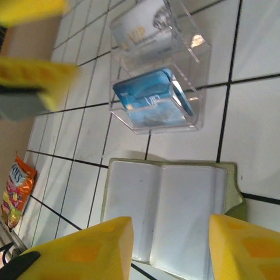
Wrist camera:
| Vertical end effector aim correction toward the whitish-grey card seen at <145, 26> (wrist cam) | up |
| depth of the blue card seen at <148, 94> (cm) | 23.7 |
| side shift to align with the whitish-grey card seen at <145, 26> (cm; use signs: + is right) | -2.3 |
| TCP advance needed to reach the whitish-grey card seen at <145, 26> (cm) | 19.7 |
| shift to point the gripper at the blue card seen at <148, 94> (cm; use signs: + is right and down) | -2.0, -1.1 |
